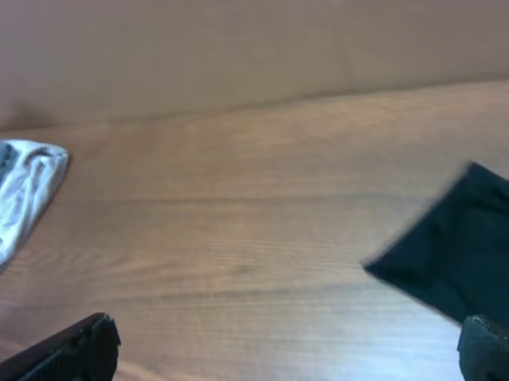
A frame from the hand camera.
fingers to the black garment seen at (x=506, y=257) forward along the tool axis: 8 in
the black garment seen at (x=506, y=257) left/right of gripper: right
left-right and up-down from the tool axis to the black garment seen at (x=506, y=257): 7 in to the right; 4 in down
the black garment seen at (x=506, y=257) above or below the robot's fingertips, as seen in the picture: above
